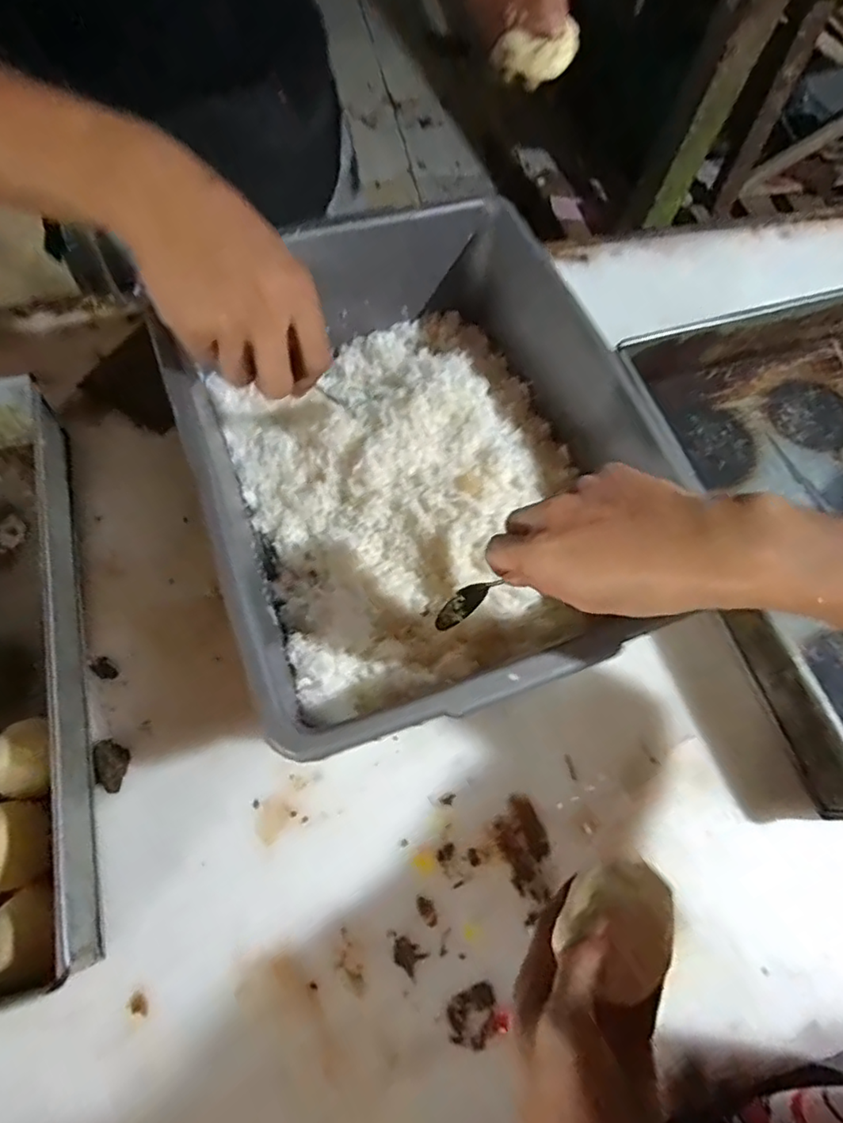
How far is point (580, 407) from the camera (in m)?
0.41
